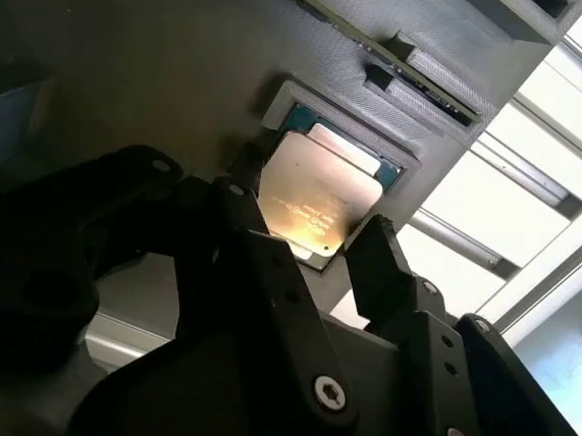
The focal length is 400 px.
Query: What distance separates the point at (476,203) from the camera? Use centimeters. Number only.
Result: 17
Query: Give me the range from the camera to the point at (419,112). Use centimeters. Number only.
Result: 12
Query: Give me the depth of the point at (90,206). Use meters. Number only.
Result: 0.08
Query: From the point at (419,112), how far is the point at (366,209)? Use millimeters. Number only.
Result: 41
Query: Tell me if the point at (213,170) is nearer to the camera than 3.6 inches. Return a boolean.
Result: False
